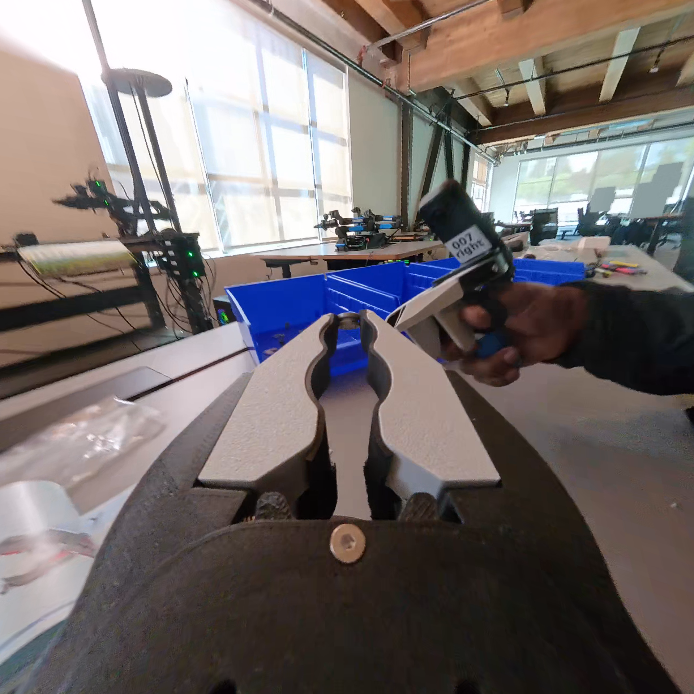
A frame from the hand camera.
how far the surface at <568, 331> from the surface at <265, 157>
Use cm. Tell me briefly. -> I'd say 366 cm.
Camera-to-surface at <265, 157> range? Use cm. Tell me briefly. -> It's roughly 312 cm from the lens.
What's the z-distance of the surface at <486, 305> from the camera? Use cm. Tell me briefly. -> About 24 cm from the camera.
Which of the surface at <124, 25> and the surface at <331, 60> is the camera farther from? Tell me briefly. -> That would be the surface at <331, 60>.
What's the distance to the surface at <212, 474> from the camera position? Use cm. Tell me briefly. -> 7 cm, roughly.
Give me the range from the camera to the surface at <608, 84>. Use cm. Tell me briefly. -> Estimated at 481 cm.
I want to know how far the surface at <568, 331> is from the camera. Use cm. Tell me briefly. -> Maybe 26 cm.
